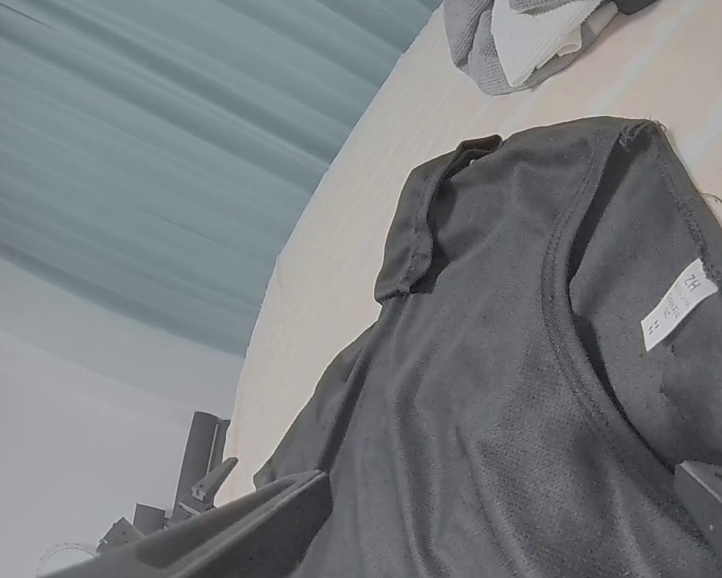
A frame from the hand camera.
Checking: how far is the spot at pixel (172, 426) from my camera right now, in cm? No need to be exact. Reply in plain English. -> In this image, the depth of the spot at pixel (172, 426) is roughly 235 cm.
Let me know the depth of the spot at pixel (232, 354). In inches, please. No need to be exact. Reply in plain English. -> Measured from the camera, the spot at pixel (232, 354) is 111 in away.
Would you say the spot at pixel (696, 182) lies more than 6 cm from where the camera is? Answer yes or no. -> yes
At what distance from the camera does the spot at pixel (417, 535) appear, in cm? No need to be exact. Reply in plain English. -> The spot at pixel (417, 535) lies at roughly 18 cm from the camera.
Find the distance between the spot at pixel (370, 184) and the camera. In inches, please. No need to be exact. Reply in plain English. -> Along the camera's viewing axis, the spot at pixel (370, 184) is 24 in out.
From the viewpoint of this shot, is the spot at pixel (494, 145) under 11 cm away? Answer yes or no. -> no
